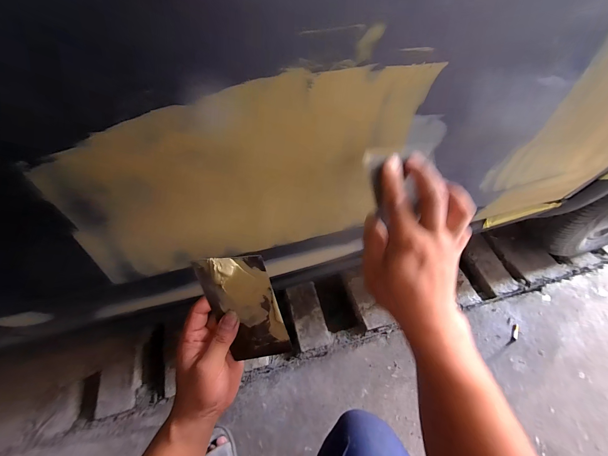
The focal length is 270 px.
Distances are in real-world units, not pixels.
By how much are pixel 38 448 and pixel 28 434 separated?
47mm

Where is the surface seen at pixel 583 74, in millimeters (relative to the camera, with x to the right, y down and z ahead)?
(309, -169, 294)

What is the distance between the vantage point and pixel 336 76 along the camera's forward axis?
213mm

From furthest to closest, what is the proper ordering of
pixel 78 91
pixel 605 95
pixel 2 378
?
pixel 2 378, pixel 605 95, pixel 78 91

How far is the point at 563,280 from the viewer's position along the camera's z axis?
968 millimetres

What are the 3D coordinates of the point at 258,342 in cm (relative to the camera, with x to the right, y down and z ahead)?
(-5.3, 13.2, 30.6)

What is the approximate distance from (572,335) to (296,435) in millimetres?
888

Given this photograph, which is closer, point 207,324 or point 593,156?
point 207,324

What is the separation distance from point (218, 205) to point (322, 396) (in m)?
0.693

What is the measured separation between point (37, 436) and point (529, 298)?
1.544 m

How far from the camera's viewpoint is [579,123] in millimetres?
374

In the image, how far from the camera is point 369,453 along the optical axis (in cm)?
45.4

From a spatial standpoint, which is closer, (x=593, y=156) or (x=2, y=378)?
(x=593, y=156)

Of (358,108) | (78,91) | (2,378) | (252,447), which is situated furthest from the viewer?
(2,378)

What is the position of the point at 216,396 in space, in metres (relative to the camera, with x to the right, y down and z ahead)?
(-0.087, 0.169, 0.267)

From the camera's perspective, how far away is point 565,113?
0.342 m

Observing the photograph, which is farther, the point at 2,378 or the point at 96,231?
the point at 2,378

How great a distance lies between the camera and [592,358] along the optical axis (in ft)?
2.584

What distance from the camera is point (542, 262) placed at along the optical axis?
1.032m

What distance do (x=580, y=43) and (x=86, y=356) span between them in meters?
1.221

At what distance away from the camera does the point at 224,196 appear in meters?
0.289

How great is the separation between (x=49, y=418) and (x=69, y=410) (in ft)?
0.143

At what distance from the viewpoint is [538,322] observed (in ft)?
2.794
